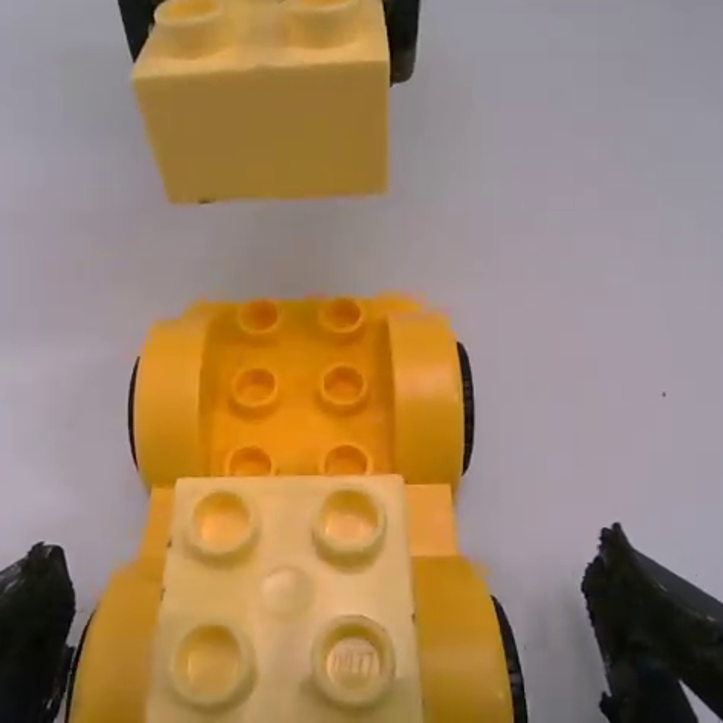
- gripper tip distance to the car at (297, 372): 3.7 centimeters.
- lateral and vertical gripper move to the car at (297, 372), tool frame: 0.4 centimeters to the left, 2.2 centimeters up.
